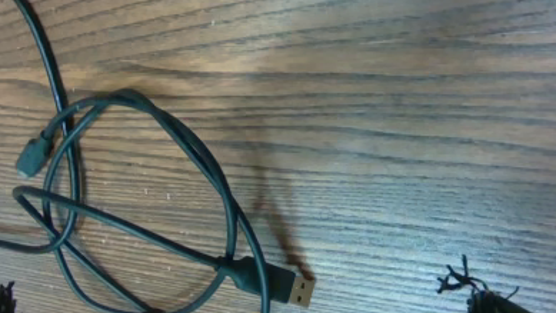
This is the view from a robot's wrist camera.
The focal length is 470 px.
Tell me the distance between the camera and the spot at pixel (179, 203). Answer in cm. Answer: 22
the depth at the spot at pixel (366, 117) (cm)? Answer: 18
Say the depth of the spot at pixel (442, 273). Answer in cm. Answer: 20
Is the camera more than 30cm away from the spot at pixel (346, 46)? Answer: no
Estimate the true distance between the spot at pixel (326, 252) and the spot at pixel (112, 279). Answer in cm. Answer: 13
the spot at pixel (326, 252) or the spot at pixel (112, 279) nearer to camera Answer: spot at pixel (326, 252)
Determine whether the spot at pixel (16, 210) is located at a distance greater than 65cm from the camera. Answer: no
